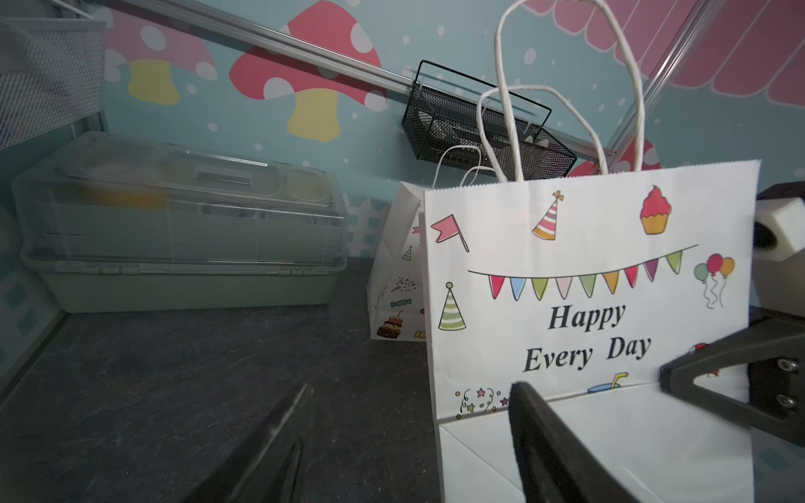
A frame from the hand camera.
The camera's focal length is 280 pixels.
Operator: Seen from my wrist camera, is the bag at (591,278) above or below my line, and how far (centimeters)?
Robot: up: 0.2
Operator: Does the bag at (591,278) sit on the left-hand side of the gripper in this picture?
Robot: No.
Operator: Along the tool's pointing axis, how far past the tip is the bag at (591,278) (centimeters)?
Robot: 6.8
